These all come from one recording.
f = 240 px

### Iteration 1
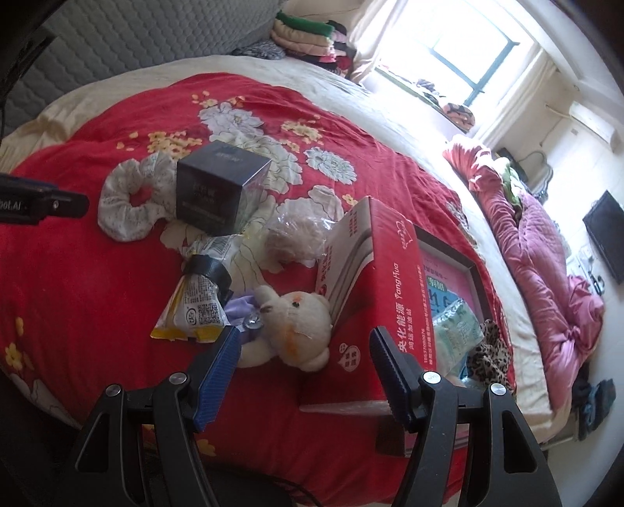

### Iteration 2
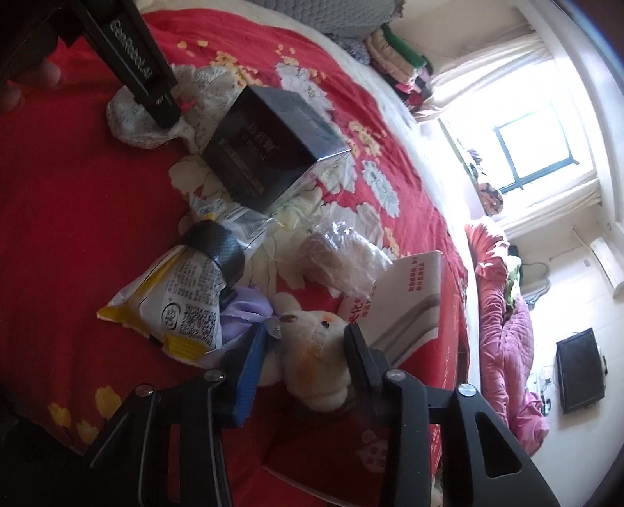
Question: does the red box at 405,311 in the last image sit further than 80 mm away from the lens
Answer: Yes


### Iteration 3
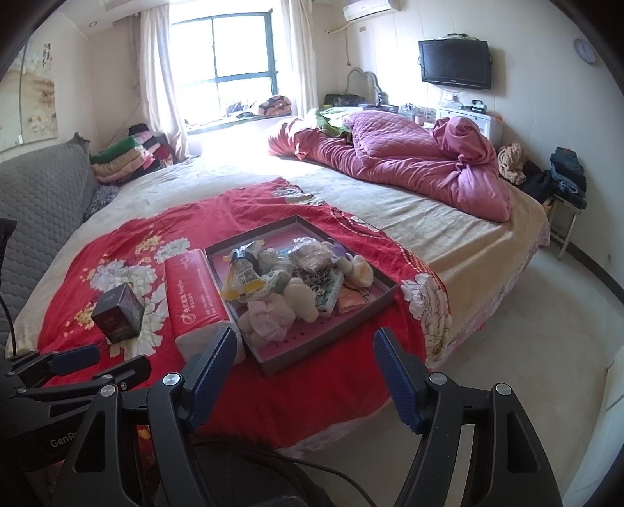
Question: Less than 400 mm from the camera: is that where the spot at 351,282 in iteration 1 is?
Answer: Yes

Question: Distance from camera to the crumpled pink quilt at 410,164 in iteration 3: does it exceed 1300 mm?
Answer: No

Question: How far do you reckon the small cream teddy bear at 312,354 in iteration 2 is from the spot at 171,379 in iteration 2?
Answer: Just about 72 mm.

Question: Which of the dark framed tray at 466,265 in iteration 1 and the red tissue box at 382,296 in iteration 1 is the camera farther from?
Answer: I'd go with the dark framed tray.

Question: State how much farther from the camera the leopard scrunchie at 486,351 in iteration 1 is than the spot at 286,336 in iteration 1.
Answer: The leopard scrunchie at 486,351 in iteration 1 is 50 mm farther back.

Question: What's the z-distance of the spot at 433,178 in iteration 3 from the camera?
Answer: I'd say 662 mm.

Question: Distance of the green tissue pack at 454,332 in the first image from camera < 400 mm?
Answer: Yes

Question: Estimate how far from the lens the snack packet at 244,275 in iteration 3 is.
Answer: I'd estimate 307 mm.

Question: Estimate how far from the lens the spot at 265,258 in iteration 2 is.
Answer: 164 mm, roughly.

